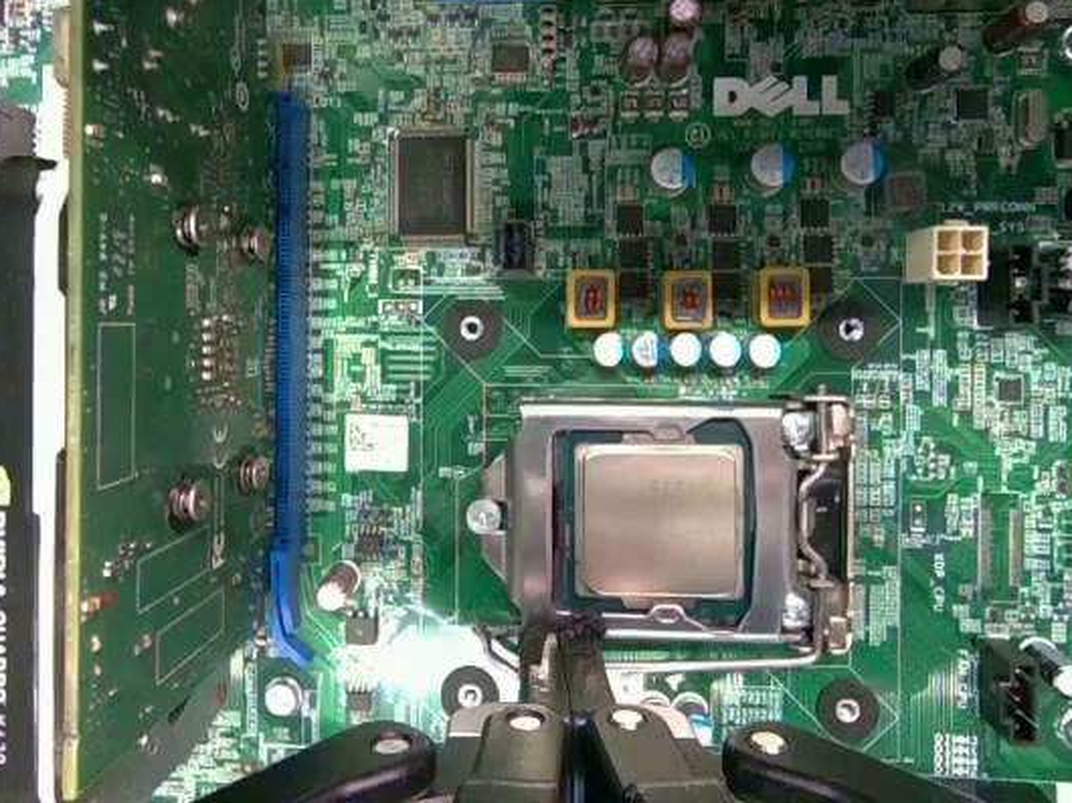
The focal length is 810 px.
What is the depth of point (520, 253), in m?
0.155
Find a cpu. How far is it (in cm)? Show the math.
Position in the image: (664, 522)
Edge pixels: (575, 521), (743, 521)
Apparent span = 743 - 575 = 168 px
True span: about 3.2 cm
Distance = focal length * true span / apparent span = 810 * 3.2 / 168 = 15.4 cm
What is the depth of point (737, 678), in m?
0.158
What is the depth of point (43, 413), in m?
0.096
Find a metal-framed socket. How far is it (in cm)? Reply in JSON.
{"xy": [812, 530], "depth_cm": 15.5}
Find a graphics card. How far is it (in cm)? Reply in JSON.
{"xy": [126, 340], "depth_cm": 10.4}
